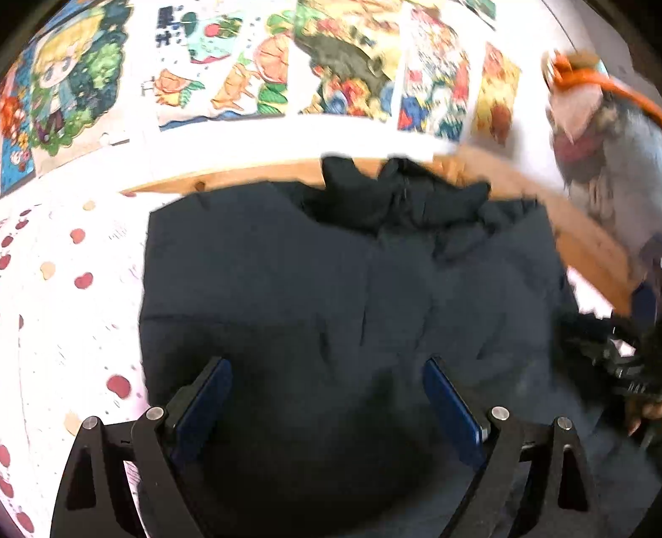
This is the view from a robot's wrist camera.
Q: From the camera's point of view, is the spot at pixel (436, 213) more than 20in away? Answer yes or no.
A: no
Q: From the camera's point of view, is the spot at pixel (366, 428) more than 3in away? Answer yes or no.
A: yes
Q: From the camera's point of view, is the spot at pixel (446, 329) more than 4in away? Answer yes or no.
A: yes
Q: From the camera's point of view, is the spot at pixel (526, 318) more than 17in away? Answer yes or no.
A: no
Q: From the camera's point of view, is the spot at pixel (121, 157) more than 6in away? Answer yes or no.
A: yes
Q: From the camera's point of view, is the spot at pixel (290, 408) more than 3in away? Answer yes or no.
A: yes
